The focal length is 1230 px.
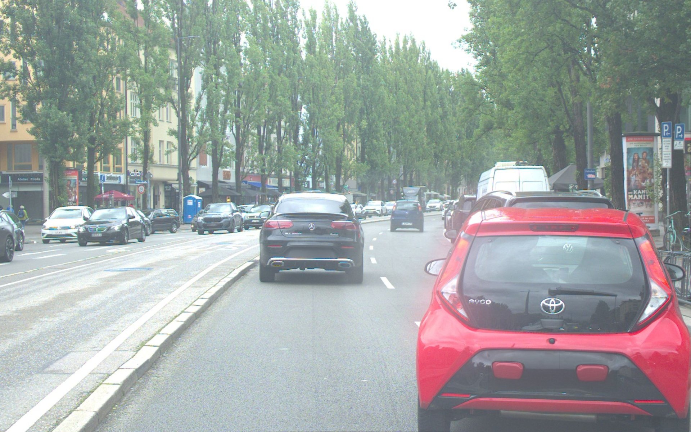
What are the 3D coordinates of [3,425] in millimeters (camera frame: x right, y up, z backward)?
(-2113, -1322, -7674)

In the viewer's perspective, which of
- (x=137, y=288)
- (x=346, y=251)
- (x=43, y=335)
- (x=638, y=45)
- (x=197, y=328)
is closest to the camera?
(x=43, y=335)

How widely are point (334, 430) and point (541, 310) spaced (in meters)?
1.79

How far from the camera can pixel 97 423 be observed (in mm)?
7864

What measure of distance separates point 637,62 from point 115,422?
23.4m

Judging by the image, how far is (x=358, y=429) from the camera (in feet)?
26.6

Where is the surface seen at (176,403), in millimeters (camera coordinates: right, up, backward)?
(-1231, -1408, -9104)

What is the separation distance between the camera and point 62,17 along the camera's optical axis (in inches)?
2828

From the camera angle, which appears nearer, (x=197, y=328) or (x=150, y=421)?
(x=150, y=421)

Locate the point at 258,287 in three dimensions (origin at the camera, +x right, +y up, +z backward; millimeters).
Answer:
(-1416, -1271, -20683)

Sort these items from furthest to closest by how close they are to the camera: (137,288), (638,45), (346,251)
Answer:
(638,45)
(346,251)
(137,288)

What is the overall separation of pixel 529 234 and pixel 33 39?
229 ft

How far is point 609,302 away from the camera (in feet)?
22.7

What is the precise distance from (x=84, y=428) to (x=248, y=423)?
121 centimetres

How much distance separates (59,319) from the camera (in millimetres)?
14278

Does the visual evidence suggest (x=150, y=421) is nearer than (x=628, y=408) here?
No

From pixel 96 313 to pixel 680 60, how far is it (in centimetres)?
1857

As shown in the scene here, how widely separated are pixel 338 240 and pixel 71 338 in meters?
8.99

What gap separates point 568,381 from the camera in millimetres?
6932

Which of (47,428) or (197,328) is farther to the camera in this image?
(197,328)

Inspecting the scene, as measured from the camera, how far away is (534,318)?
22.6 ft

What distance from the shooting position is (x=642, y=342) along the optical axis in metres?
6.84

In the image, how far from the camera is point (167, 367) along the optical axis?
11.0m
